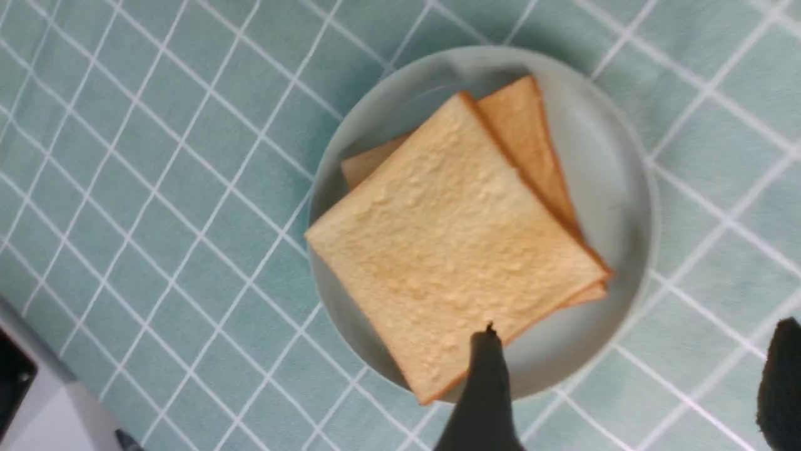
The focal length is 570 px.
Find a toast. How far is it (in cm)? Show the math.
Location: (448, 251)
Edge pixels: (387, 158), (514, 337)
Span in pixels = sqrt((514 - 387)^2 + (337 - 158)^2) = 219 px
Real span: about 10.8 cm
Depth = focal length * real span / span in pixels = 570 * 10.8 / 219 = 28.1 cm
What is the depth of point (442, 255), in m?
0.29
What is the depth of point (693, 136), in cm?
27.9
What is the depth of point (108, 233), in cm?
42.2
